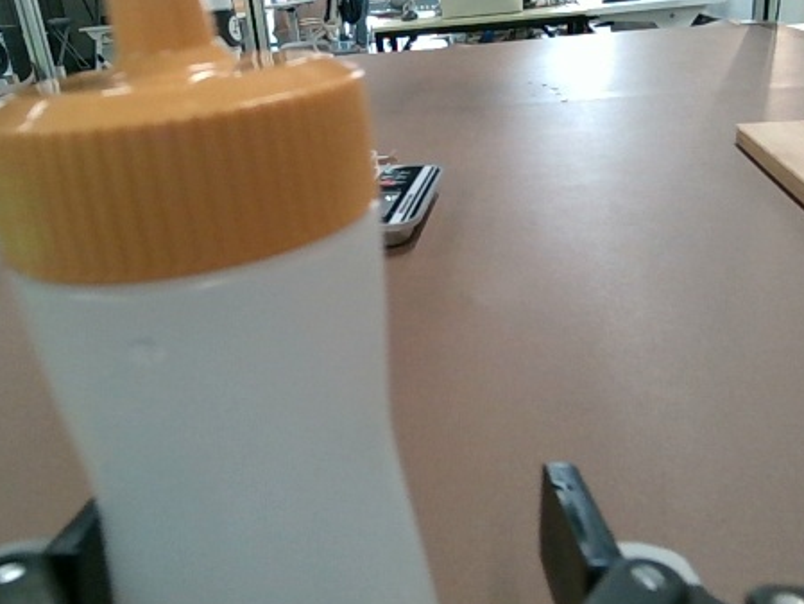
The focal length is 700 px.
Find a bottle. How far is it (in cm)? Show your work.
Location: (249, 477)
Opposite edges: (7, 265), (375, 208)
Span in pixels = √((375 − 7)² + (265 − 208)²) = 372 px
Physical span ≈ 4.6 cm
Depth = focal length × physical span / span in pixels = 700 × 4.6 / 372 = 8.7 cm
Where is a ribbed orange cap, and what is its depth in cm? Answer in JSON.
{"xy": [178, 165], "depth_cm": 7.2}
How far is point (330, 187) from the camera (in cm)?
8.4
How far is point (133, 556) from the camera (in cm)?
9.6
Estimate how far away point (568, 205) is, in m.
0.51
